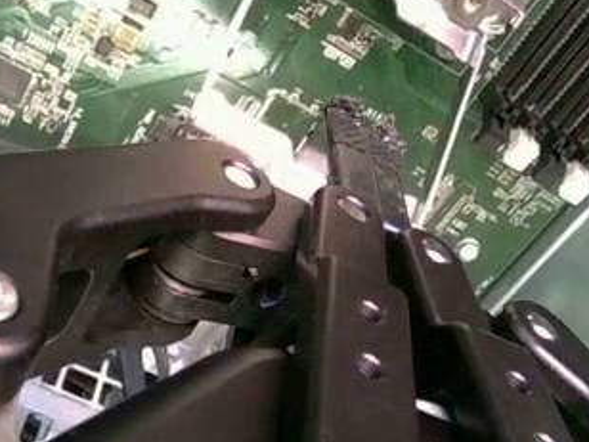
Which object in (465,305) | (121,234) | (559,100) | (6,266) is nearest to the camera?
(6,266)

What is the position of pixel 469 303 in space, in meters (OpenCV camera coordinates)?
(0.027, 0.013, 0.119)

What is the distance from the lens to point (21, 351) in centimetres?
6.8

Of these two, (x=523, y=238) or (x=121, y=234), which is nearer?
(x=121, y=234)

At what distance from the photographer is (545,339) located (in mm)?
117

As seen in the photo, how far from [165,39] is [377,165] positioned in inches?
3.36

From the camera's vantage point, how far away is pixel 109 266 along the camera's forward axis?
0.324ft

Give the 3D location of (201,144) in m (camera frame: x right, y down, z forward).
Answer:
(-0.014, -0.012, 0.117)

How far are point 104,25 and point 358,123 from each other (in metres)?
0.083

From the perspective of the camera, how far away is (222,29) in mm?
205

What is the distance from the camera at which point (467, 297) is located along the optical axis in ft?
0.393

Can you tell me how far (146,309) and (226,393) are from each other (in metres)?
0.034

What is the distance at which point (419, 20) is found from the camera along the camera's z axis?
0.624 ft

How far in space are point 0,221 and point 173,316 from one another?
36mm

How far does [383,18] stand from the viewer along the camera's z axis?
0.204 m

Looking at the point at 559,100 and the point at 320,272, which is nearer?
the point at 320,272

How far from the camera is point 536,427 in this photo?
0.287 feet

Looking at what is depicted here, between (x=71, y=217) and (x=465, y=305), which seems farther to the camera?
(x=465, y=305)

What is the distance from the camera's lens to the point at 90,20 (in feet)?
0.663

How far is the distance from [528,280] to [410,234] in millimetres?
124

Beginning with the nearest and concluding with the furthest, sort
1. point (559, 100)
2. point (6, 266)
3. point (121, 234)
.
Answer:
point (6, 266), point (121, 234), point (559, 100)

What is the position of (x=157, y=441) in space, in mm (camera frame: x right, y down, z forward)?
(-12, 20, 69)
